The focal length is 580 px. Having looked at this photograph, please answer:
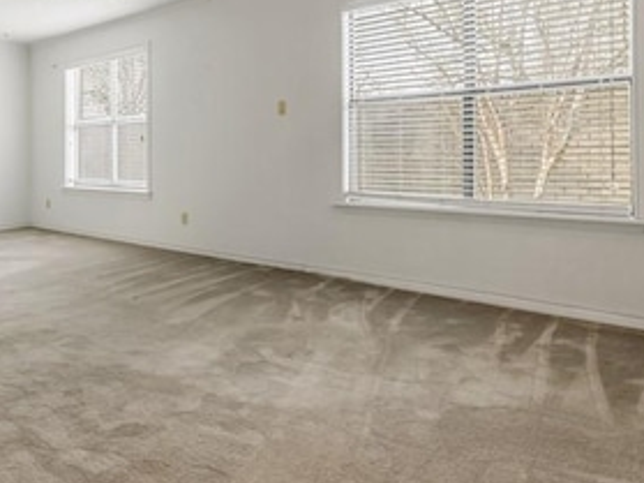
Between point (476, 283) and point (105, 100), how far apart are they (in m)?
4.48

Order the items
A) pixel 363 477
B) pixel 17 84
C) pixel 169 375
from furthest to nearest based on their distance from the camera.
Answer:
pixel 17 84 > pixel 169 375 > pixel 363 477

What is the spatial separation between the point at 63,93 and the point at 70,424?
5412 millimetres

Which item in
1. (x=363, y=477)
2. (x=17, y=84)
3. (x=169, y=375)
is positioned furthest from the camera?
(x=17, y=84)

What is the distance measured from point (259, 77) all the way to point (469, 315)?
2445mm

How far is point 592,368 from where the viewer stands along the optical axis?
8.97ft

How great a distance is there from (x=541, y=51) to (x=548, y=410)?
204 cm

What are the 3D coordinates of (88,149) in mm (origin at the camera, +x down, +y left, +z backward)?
(-1095, 2687, -6414)

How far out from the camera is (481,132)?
11.9ft

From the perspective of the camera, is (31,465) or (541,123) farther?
(541,123)

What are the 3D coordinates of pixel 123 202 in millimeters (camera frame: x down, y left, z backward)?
(-452, 2085, -5946)

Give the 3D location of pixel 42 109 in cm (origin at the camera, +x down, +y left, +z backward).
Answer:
(-165, 346, -680)

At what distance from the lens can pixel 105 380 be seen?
2500 millimetres

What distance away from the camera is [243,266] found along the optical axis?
4.78 m

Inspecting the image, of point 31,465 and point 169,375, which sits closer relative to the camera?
point 31,465

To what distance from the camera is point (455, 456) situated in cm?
199

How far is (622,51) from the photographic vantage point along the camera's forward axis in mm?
3120

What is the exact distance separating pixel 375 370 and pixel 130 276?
2.46 metres

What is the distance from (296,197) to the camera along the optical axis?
4532 millimetres

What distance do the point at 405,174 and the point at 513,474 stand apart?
2.41 meters

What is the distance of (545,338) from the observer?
3.13 metres

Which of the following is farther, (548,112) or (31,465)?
(548,112)

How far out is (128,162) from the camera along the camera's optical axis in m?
5.99
